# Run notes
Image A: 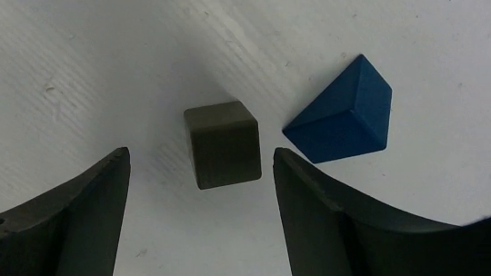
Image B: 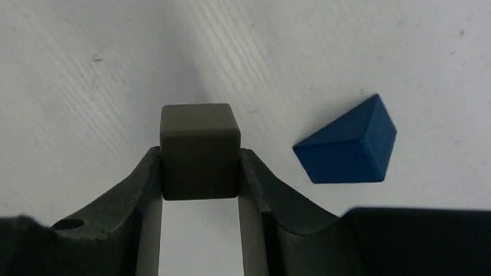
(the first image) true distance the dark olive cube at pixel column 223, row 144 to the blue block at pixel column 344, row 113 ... 56 mm.
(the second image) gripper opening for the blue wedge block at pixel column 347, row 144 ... 37 mm.
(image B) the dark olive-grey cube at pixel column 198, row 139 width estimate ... 29 mm.
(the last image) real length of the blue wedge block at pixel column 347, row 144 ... 55 mm.
